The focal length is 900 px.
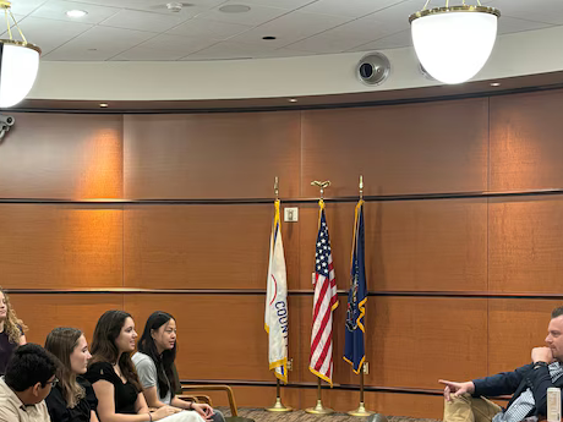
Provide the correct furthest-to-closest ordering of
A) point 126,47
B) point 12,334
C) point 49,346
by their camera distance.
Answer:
point 126,47
point 12,334
point 49,346

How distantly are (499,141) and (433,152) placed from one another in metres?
0.63

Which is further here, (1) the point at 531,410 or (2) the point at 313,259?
(2) the point at 313,259

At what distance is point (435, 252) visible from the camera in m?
8.92

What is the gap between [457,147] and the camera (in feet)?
29.0

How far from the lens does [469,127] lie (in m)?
8.80

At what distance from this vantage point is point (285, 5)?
7.25 m

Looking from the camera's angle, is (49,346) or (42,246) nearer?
(49,346)

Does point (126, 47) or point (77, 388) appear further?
point (126, 47)

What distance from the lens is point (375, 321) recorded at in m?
9.13

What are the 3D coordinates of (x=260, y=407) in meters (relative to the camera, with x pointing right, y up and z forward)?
(-0.22, -2.04, 9.29)

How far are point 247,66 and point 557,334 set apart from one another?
5410 millimetres

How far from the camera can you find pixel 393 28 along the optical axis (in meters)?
8.00

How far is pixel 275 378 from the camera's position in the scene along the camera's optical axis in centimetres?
930

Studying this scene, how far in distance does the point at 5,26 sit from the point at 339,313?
427 centimetres

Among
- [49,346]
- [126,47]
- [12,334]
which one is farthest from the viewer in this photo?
[126,47]

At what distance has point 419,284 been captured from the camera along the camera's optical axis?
896 cm

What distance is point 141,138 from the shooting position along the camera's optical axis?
31.2 feet

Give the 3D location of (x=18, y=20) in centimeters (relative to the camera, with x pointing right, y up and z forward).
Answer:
(-222, 161, 752)

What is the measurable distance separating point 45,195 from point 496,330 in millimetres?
4706

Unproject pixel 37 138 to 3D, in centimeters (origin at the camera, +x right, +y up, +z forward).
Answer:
(-256, 76, 934)

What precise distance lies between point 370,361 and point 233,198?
2176mm

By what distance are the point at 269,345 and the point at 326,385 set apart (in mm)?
725
